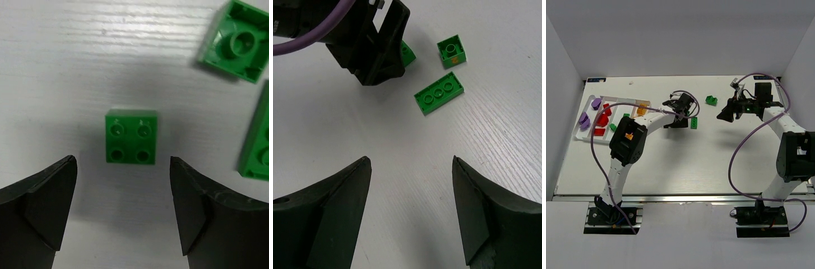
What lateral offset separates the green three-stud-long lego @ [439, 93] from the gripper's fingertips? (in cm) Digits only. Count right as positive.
+3.1
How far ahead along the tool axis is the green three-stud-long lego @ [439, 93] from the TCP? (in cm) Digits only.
16.2
